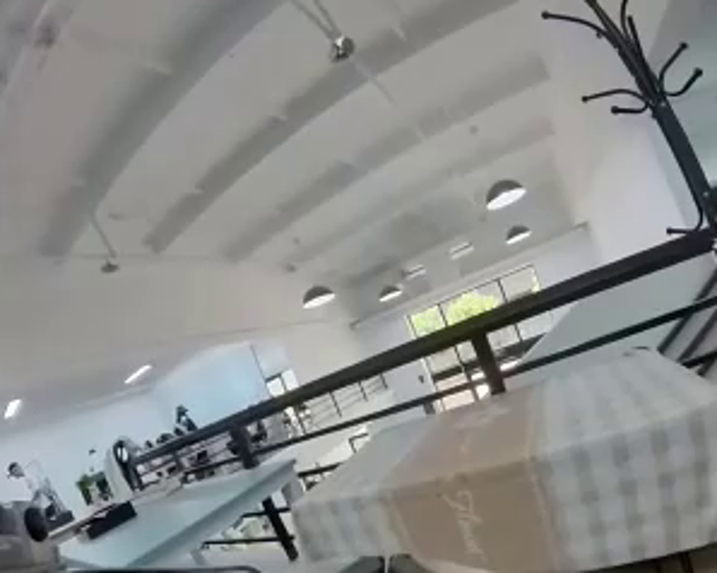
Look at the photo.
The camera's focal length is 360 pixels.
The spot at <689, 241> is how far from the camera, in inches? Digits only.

34.5

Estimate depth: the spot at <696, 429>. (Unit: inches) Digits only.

16.6

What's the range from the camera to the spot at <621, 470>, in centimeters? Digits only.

47.4

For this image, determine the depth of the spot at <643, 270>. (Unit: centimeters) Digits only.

95.0

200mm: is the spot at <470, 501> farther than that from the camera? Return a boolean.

true

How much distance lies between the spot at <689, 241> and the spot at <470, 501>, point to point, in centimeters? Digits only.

100.7

